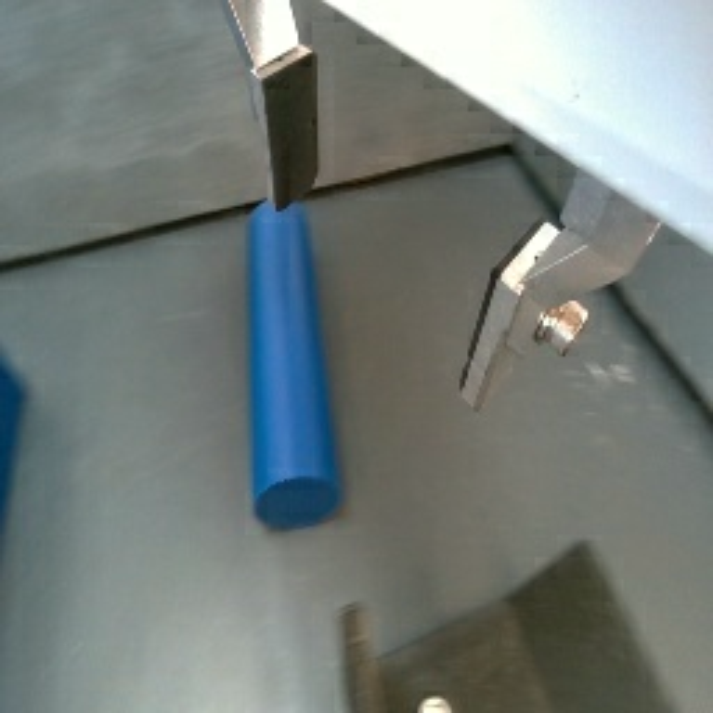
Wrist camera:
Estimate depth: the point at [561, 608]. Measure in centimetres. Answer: 17.5 centimeters
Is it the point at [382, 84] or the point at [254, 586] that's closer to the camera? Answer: The point at [254, 586]
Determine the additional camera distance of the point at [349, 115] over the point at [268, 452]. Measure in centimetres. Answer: 14.4 centimeters
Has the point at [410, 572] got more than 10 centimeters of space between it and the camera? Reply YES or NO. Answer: YES
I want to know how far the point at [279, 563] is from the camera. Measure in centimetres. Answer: 20.7 centimeters
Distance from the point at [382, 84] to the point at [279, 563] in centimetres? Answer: 27.4 centimeters
